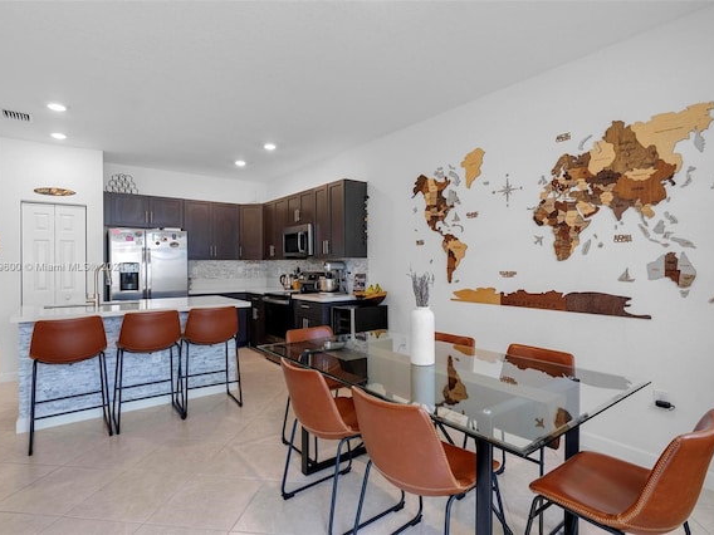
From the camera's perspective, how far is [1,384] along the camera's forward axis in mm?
4449

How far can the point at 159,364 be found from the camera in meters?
3.78

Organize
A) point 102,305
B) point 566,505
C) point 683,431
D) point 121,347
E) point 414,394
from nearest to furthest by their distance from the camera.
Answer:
1. point 566,505
2. point 414,394
3. point 683,431
4. point 121,347
5. point 102,305

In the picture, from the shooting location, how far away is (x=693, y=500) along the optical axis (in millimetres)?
1276

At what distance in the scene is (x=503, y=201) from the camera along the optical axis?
3.34 meters

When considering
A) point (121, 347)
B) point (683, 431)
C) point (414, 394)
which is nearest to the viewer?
point (414, 394)

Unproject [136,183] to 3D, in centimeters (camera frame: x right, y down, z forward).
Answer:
(-327, -124, 593)

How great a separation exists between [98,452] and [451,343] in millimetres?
2606

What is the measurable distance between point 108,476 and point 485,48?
3748 millimetres

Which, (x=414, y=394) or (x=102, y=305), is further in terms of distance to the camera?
(x=102, y=305)

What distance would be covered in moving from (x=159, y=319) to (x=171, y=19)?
2172 mm

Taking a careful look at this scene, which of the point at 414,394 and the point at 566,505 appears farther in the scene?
the point at 414,394

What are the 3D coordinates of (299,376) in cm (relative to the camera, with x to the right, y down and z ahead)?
(-27, 52, 189)

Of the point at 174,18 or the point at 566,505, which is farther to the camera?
the point at 174,18

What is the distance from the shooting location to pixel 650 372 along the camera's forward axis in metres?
2.51

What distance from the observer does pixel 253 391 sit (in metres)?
4.10

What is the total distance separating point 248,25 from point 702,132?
9.26 ft

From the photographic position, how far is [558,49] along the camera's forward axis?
2.74 m

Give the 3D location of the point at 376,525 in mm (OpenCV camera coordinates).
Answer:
(101, 1309, 1994)

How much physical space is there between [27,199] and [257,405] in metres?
3.69

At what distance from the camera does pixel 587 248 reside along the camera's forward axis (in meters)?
2.80

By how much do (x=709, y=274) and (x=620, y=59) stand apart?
1526mm

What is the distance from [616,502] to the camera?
138 centimetres
